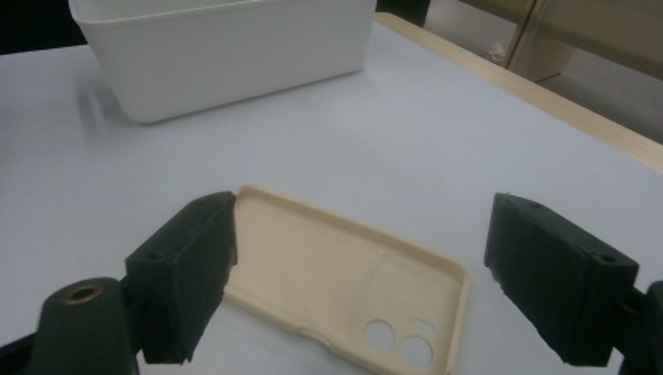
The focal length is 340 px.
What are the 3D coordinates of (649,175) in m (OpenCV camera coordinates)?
(0.279, -0.010, 0.295)

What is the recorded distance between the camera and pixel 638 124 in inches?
63.89

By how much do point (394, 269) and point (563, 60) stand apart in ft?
7.374

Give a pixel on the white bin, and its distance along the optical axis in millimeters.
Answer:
(227,50), 301 millimeters

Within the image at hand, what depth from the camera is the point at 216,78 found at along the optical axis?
31.2 centimetres

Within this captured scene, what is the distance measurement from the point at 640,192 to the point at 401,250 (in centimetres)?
22.0

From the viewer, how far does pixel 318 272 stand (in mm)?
212

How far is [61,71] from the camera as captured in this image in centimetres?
37.1

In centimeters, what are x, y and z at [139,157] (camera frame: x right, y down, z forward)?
(-15.8, -2.5, 28.1)

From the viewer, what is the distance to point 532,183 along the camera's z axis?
0.282 m

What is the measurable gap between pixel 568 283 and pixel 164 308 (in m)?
0.080

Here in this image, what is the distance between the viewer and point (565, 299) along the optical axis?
0.069 m

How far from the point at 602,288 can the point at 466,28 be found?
8.899ft

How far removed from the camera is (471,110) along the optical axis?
0.359m

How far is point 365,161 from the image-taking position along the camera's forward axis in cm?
29.1

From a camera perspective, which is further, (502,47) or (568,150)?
(502,47)

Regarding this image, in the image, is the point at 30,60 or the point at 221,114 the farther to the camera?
the point at 30,60

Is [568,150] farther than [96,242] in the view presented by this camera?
Yes
